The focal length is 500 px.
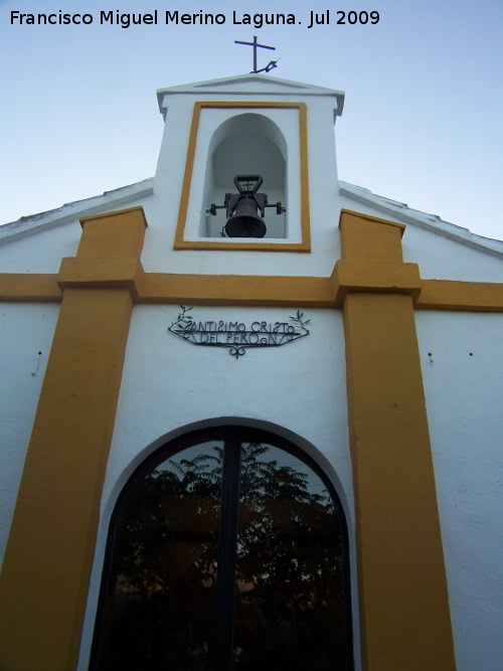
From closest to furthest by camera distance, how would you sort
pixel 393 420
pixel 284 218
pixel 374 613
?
pixel 374 613 < pixel 393 420 < pixel 284 218

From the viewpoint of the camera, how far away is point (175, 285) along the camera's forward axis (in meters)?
4.45

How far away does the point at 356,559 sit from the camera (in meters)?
3.38

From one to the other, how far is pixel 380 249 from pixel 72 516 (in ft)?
10.7

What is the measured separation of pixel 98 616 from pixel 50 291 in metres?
2.62

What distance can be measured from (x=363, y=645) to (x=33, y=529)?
2.22 metres

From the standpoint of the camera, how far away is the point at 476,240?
4.76m

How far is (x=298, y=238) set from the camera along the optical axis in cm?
482

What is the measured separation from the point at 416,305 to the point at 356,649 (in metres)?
2.64

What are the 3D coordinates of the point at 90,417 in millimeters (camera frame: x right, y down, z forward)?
(-1179, 602, 3686)

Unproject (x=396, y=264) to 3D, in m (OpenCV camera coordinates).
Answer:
(1.24, -0.61, 4.29)

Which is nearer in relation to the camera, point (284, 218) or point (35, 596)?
point (35, 596)

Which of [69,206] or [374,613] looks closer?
[374,613]

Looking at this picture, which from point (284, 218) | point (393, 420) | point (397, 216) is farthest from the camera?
point (284, 218)

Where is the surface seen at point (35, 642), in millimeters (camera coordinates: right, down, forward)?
(-1294, 1840, 3027)

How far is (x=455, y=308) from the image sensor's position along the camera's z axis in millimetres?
4387

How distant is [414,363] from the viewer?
12.7 feet

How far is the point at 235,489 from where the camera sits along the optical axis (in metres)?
3.95

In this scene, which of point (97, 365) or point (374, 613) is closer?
point (374, 613)

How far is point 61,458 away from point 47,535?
509mm

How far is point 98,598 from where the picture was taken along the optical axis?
3.49 meters

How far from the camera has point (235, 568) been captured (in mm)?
3664

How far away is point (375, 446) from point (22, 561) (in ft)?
8.06
